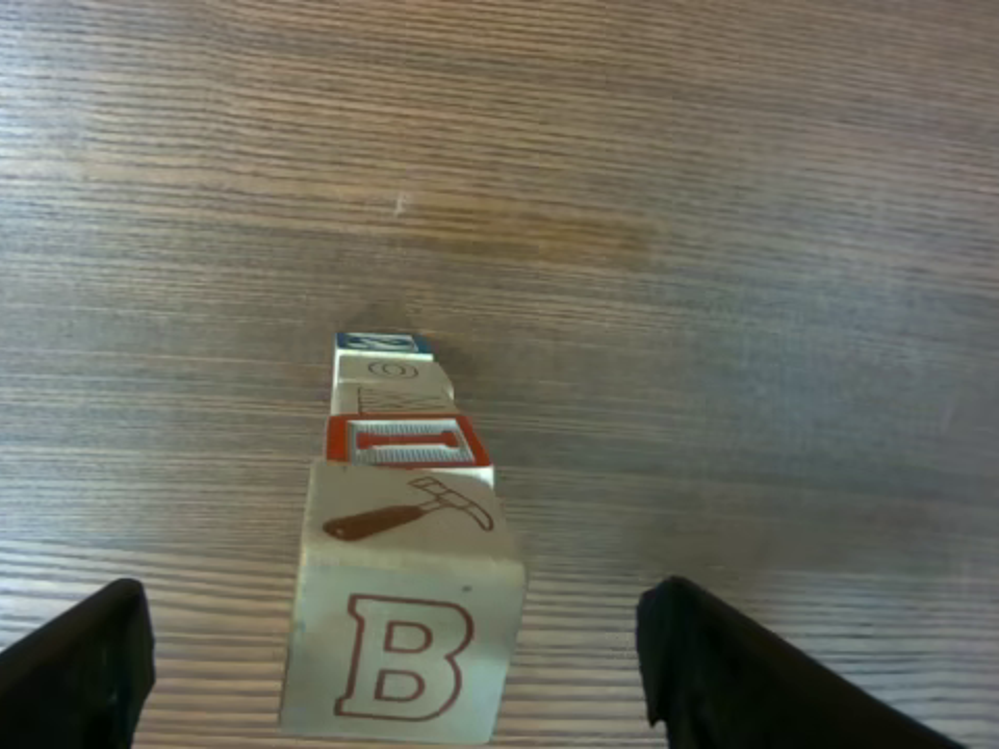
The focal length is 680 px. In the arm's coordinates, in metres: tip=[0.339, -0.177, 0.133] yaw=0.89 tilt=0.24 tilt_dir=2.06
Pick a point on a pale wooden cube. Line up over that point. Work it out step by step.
Pale wooden cube: pixel (413, 571)
Spot straight below the gripper: (400, 615)
Offset right in the picture ≈ 0.001 m
Offset up in the picture ≈ 0.010 m
Picture right, in the arm's axes = (cos(yaw), sin(yaw)) = (cos(0.89), sin(0.89)) = (0.629, 0.777)
Picture up, in the arm's axes = (-sin(yaw), cos(yaw)) = (-0.777, 0.629)
Move = offset right × picture right + offset up × picture up = 0.001 × (0.629, 0.777) + 0.010 × (-0.777, 0.629) = (-0.007, 0.007) m
New position = tip + move = (0.339, -0.177) + (-0.007, 0.007) = (0.332, -0.170) m
Distance to move = √((-0.007)² + 0.007²) = 0.010 m
Lined up already (within 0.02 m)? 0.010 < 0.02, so yes
